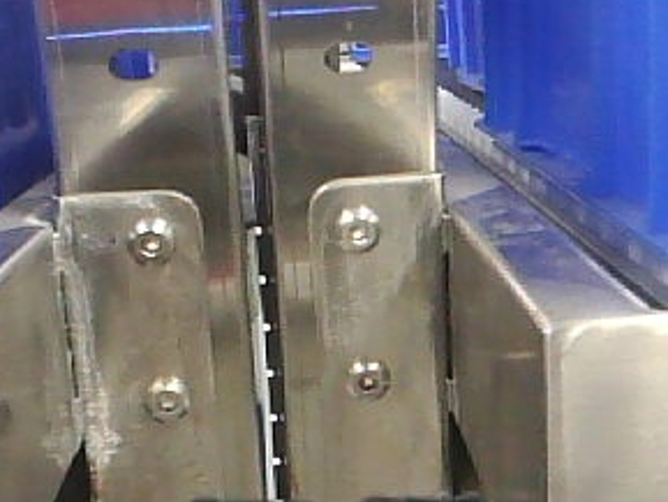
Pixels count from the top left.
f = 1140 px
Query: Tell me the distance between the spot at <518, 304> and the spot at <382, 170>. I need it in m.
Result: Roughly 0.10 metres
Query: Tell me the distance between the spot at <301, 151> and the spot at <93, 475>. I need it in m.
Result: Roughly 0.12 metres
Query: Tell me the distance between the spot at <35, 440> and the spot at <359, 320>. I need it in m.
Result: Roughly 0.10 metres
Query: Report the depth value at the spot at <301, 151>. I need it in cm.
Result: Roughly 32 centimetres
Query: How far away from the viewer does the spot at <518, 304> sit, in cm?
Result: Roughly 24 centimetres
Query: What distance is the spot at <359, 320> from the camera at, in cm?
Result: Roughly 34 centimetres
